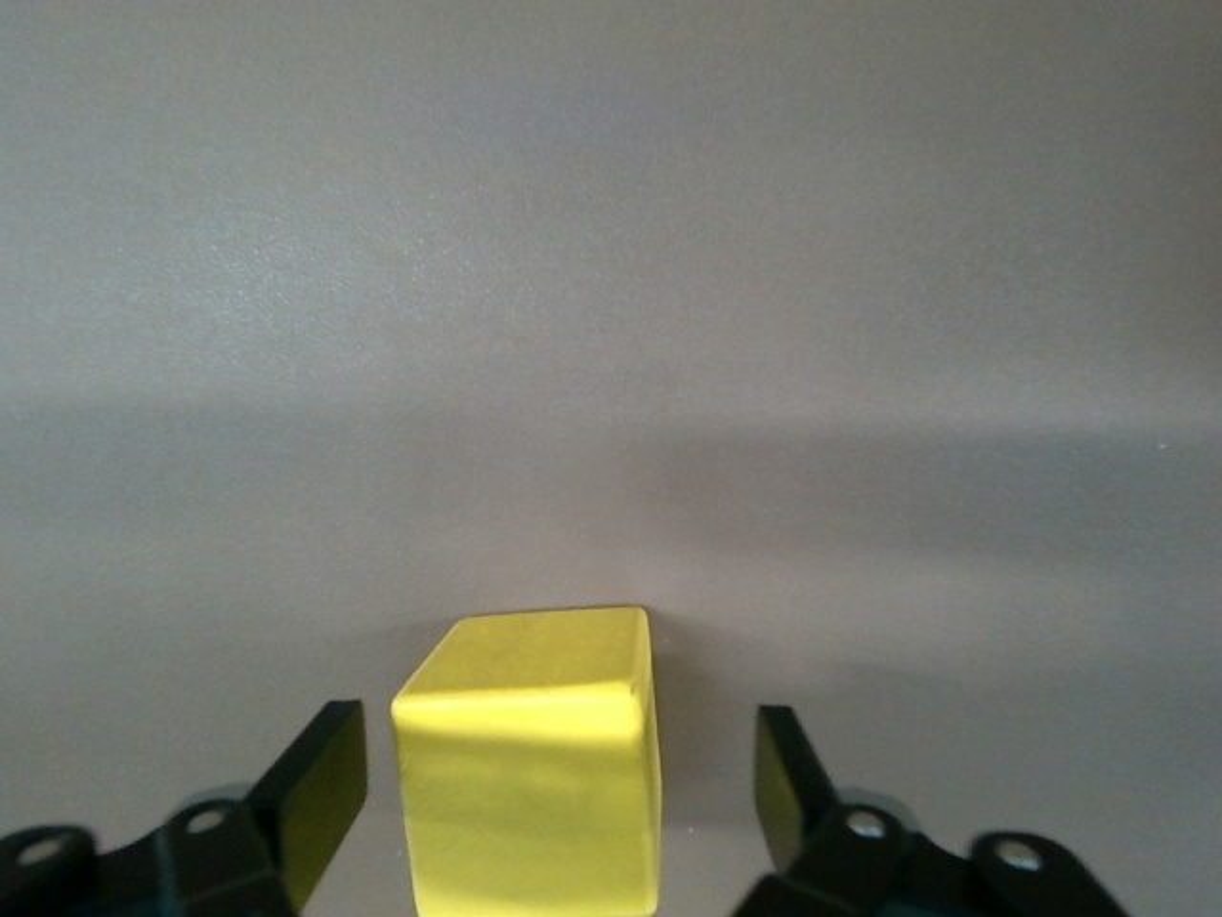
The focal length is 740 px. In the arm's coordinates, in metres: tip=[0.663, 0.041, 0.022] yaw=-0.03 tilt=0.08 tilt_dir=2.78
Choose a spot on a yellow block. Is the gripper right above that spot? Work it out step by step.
Yellow block: at (533, 765)
Spot straight below the gripper: (567, 730)
Error right in the image ≈ -0.004 m
Error up in the image ≈ 0.003 m
Image right, in the arm's axes = (cos(yaw), sin(yaw)) = (cos(-0.03), sin(-0.03)) = (1.000, -0.030)
Image up, in the arm's axes = (-sin(yaw), cos(yaw)) = (0.030, 1.000)
Move = error right * image right + error up * image up = -0.004 * (1.000, -0.030) + 0.003 * (0.030, 1.000) = (-0.004, 0.003) m
Target = tip + move = (0.663, 0.041) + (-0.004, 0.003) = (0.659, 0.044) m
Length of the move = sqrt((-0.004)^2 + 0.003^2) = 0.005 m
Lined up (within 0.02 m)? 0.005 < 0.02, so yes
